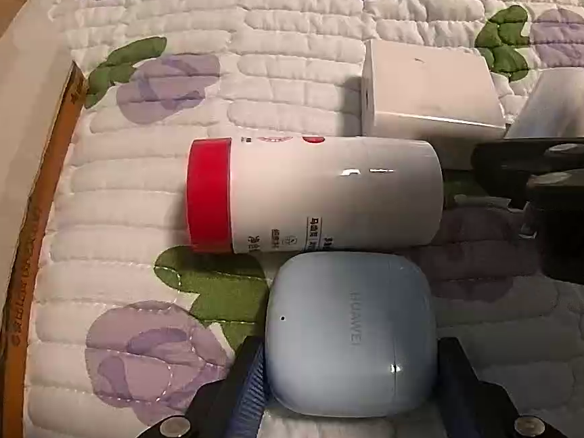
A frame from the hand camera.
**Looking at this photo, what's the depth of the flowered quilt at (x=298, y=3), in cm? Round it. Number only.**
18

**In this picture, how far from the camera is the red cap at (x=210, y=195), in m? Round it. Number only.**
0.11

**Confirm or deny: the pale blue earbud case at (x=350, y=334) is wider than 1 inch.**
yes

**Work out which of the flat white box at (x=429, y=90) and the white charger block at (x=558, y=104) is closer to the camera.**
white charger block

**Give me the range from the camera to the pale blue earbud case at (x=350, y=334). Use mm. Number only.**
103

